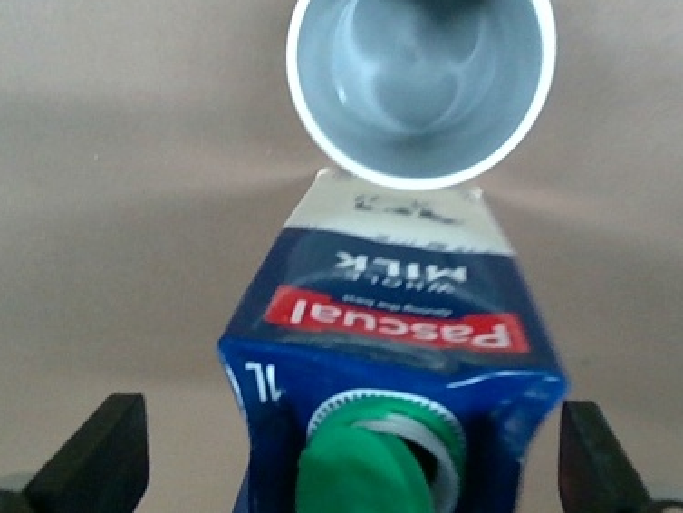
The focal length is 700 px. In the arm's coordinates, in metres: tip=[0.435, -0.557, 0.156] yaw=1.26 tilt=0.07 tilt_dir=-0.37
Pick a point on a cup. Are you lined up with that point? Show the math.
Cup: pixel (423, 51)
Where the gripper would land: (354, 438)
Offset right in the picture: about 0.022 m
Offset up in the picture: about 0.090 m
Picture right, in the arm's axes = (cos(yaw), sin(yaw)) = (cos(1.26), sin(1.26)) = (0.306, 0.952)
Picture up, in the arm's axes = (-sin(yaw), cos(yaw)) = (-0.952, 0.306)
Move = offset right * picture right + offset up * picture up = 0.022 * (0.306, 0.952) + 0.090 * (-0.952, 0.306) = (-0.079, 0.048) m
Target = tip + move = (0.435, -0.557) + (-0.079, 0.048) = (0.356, -0.509) m
Length of the move = sqrt((-0.079)^2 + 0.048^2) = 0.092 m
Lined up (within 0.02 m)? 0.092 >= 0.02, so no
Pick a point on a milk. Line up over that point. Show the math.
Milk: pixel (388, 354)
Where the gripper would land: (354, 438)
Offset right in the picture: about 0.009 m
Offset up in the picture: about 0.028 m
Picture right, in the arm's axes = (cos(yaw), sin(yaw)) = (cos(1.26), sin(1.26)) = (0.306, 0.952)
Picture up, in the arm's axes = (-sin(yaw), cos(yaw)) = (-0.952, 0.306)
Move = offset right * picture right + offset up * picture up = 0.009 * (0.306, 0.952) + 0.028 * (-0.952, 0.306) = (-0.024, 0.017) m
Target = tip + move = (0.435, -0.557) + (-0.024, 0.017) = (0.411, -0.540) m
Length of the move = sqrt((-0.024)^2 + 0.017^2) = 0.029 m
Already lined up (within 0.02 m)? 0.029 >= 0.02, so no
